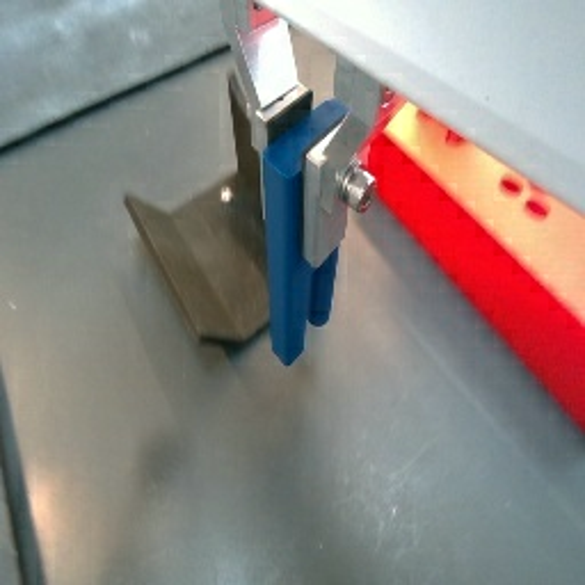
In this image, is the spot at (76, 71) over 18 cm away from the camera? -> yes
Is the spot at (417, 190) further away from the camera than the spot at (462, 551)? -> yes
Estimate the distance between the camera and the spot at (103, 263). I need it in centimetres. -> 28.8 cm
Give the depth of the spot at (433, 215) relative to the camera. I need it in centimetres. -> 26.4 cm
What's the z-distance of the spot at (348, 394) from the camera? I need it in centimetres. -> 23.0 cm
